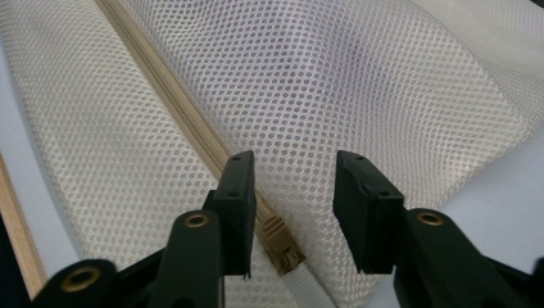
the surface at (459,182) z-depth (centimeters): 18
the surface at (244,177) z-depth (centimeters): 8
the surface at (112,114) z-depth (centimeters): 17
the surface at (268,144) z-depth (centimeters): 14
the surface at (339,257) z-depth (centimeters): 11
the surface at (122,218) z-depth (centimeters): 13
